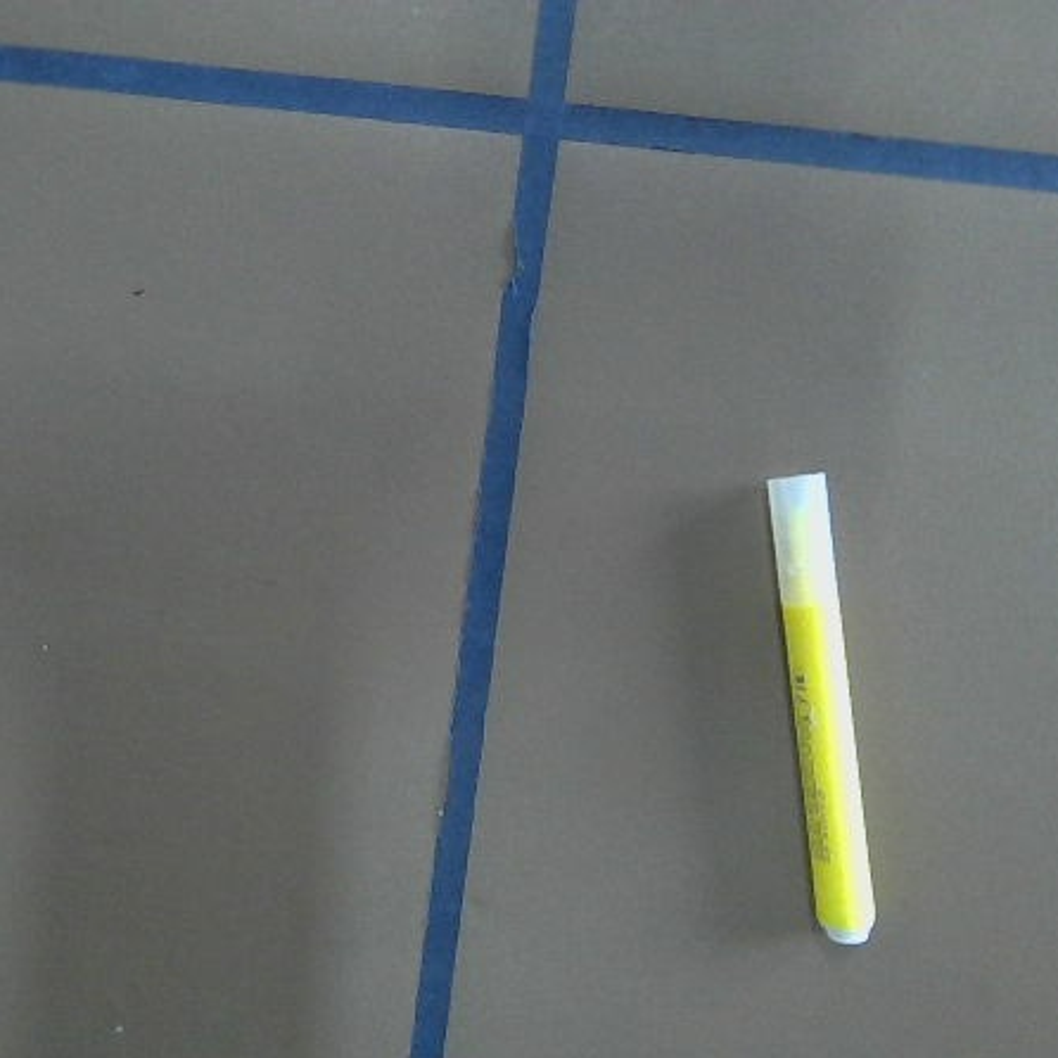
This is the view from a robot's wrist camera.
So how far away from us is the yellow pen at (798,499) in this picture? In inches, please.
Approximately 12.1 in
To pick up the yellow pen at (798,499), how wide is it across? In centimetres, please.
Approximately 1.6 cm
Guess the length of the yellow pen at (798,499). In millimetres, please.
Approximately 134 mm
